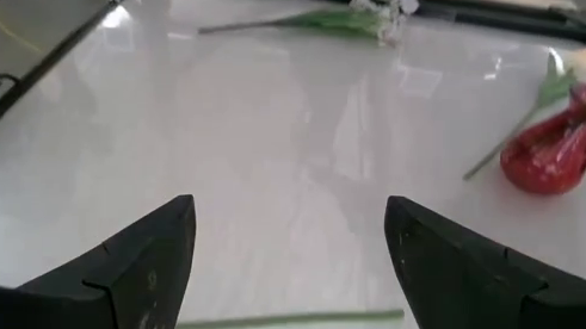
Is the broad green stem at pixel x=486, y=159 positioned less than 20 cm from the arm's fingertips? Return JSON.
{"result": false}
